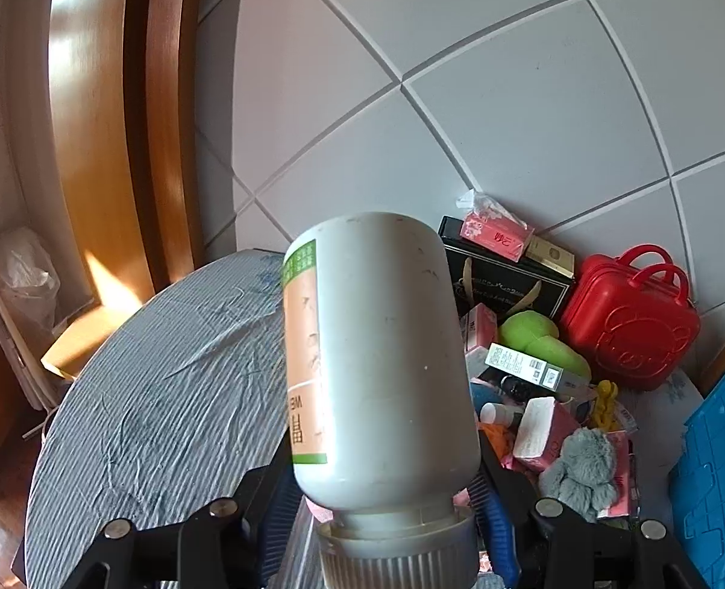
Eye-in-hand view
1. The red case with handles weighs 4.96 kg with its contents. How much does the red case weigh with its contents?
4.96 kg
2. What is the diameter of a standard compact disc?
12 centimetres
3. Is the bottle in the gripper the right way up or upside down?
upside down
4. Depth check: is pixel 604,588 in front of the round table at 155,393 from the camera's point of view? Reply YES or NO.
YES.
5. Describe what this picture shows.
A gripper holds a white bottle with its cap pointing down, over a table with a wrinkled grey cover and a pile of boxes, soft toys and a red case against a tiled wall.
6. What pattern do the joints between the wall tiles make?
The grout lines run diagonally and cross to form a diamond pattern.
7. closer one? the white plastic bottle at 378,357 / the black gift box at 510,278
The white plastic bottle.
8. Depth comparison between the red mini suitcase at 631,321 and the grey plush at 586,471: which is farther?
The red mini suitcase.
